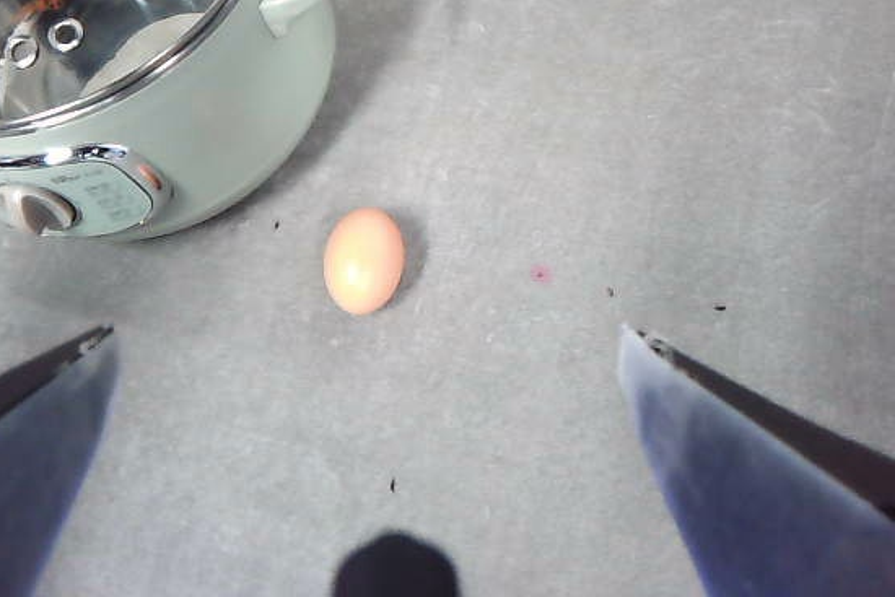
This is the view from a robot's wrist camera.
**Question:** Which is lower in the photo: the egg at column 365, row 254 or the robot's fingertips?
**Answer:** The robot's fingertips are lower in the photo.

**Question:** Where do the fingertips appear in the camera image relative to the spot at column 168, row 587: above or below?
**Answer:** In the camera image, the fingertips are above the spot at column 168, row 587.

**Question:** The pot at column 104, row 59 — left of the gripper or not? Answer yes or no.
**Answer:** yes

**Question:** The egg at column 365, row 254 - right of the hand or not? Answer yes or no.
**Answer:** no

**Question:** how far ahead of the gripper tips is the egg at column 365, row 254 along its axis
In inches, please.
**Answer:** 9.1 inches from the fingertips.

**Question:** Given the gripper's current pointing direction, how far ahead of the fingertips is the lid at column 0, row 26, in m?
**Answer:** Roughly 0.342 metres ahead of the tips.

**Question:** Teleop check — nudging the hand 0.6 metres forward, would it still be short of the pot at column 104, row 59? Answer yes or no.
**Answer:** no

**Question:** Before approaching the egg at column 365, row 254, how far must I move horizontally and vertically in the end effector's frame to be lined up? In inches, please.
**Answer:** You'd move 0.4 inches to the left and 3.6 inches down.

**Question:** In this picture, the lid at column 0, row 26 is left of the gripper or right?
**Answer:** Left!

